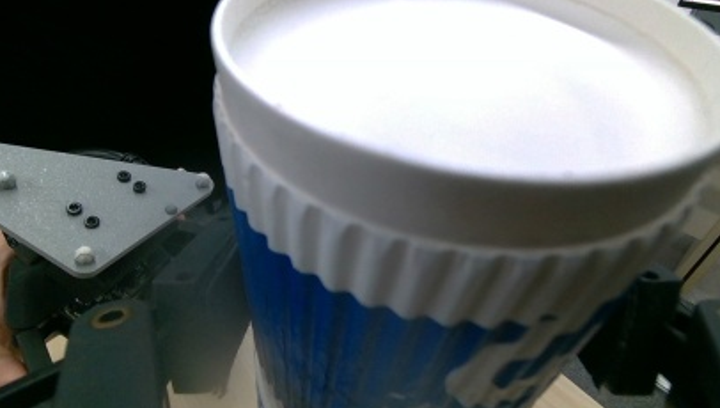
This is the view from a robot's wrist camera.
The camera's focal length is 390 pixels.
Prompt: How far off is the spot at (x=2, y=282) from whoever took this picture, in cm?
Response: 15.3 cm.

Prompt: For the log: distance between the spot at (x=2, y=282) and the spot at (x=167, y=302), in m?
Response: 0.142 m.

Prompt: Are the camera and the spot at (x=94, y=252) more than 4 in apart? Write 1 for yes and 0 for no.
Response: 1

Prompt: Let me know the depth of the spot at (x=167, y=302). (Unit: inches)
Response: 2.5 in.

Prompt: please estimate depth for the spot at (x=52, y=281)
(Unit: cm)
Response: 15.4 cm.

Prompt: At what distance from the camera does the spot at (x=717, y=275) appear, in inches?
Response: 56.4 in.

